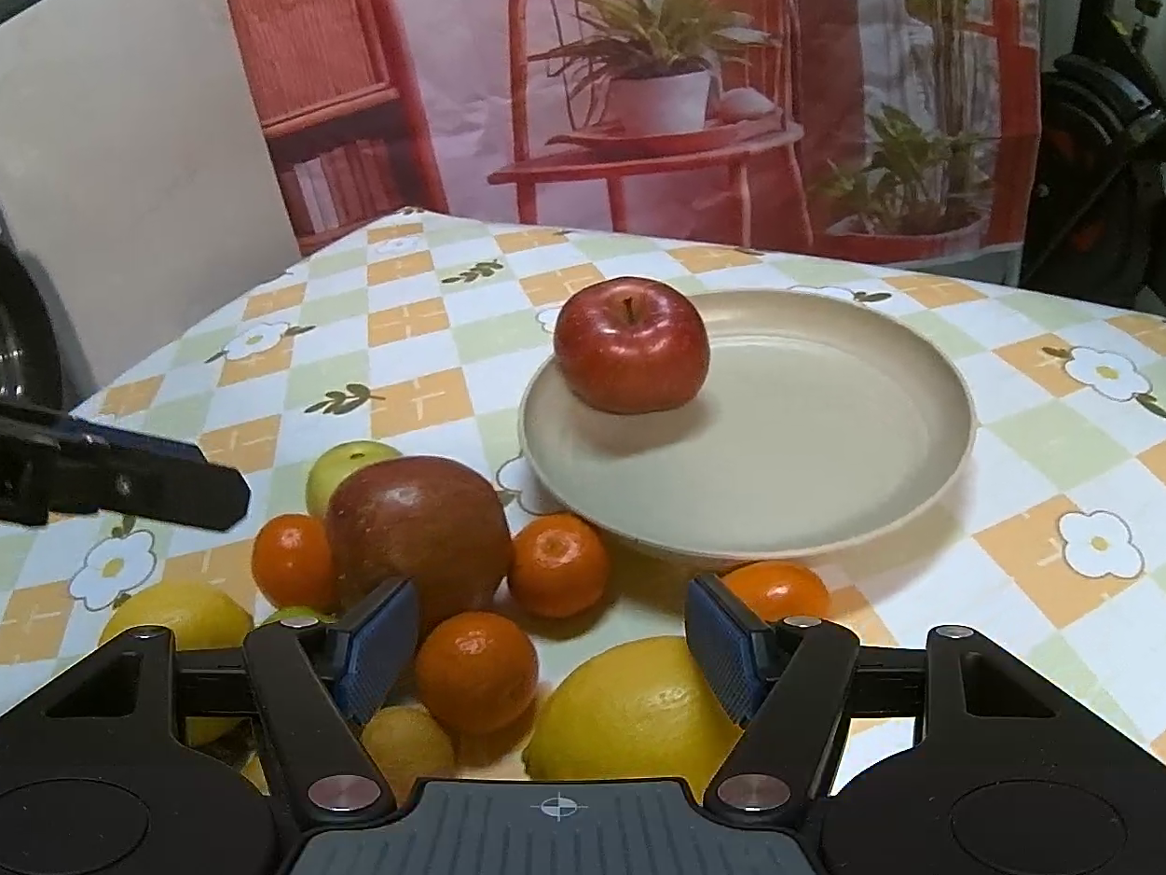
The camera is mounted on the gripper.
In OpenGL-style texture coordinates with v = 0 at the bottom of the image, which has the smaller v, the bright red apple near x=632, y=345 or the large dull-red apple near x=420, y=520?
the large dull-red apple
Which should a helper touch first if told to work through the objects from right to left in this photo, the large dull-red apple near x=420, y=520 or the bright red apple near x=632, y=345?
the bright red apple
If the large dull-red apple near x=420, y=520 stays put and the bright red apple near x=632, y=345 is nudged sideways toward it, is the bright red apple near x=632, y=345 nudged right or left?
left
Is the claim 'the beige plate near x=844, y=427 is not on the right side of the photo' correct?
no
Looking at a transparency of this image from its reverse side, is the beige plate near x=844, y=427 to the left or right?
left
